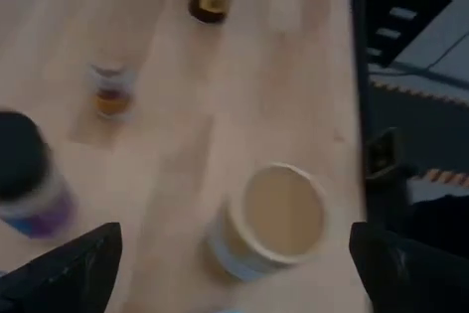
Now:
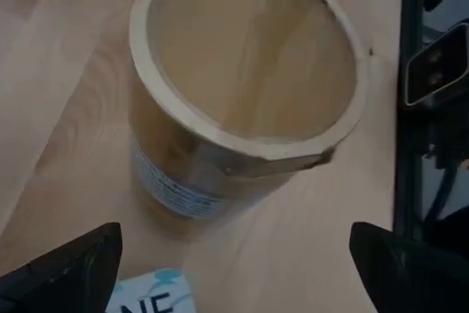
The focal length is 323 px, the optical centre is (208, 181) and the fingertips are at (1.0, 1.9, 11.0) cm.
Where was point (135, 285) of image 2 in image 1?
out of view
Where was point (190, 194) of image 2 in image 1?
[243, 267]
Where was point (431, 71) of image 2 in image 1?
[377, 156]
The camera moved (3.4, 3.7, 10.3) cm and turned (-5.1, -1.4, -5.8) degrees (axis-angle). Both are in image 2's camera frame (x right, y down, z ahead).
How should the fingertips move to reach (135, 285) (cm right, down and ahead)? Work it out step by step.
Match in image 1: out of view, so can't triangulate
Depth by eye ≈ 14.5 cm
Right of the camera = (x - centre x) * depth / focal length = (135 - 208) * 14.5 / 323 = -3.3 cm
Down from the camera = (y - centre y) * depth / focal length = (285 - 181) * 14.5 / 323 = 4.7 cm
From the fingertips = (right, down, depth) - fingertips = (-3.3, 4.7, 14.5) - (1.0, 1.9, 11.0) = (-4.3, 2.8, 3.5) cm
Between the fingers? no
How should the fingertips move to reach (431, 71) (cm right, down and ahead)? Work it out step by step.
Match in image 1: (377, 156)
Lens distortion: small
Without the rotation = (377, 156) rotated by (5.1, 1.4, 5.8) degrees = (392, 144)
Parallax in y = 144 - 71 = 73 px
Pixels from centre = 144 - 181 = -37 px
Depth = (focal length * move down - pixels from centre * move ahead) / parallax = (323 * 3.7 - (-37) * 10.3) / 73 = (1195.1 - (-381.1)) / 73 = 1576.2 / 73 = 21.6 cm
Right of the camera ≈ 15.1 cm
Down from the camera ≈ -7.5 cm
From the fingertips = (right, down, depth) - fingertips = (15.1, -7.5, 21.6) - (1.0, 1.9, 11.0) = (14.1, -9.4, 10.6) cm
Between the fingers? no
